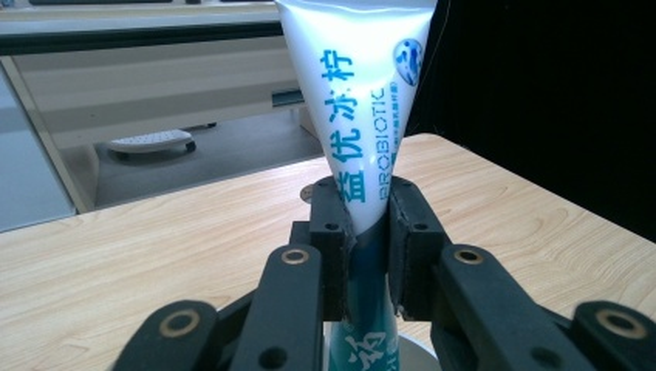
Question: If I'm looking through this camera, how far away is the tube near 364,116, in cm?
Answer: Around 8.2 cm.

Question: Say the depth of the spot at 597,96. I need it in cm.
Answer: Close to 94.9 cm.

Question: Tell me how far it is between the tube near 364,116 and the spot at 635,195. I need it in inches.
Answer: About 48.0 in, straight-line.

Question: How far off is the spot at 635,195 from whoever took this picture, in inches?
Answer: Somewhere near 37.2 in.

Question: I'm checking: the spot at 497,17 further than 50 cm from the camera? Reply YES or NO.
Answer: YES

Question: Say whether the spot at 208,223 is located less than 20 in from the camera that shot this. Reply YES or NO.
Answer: YES

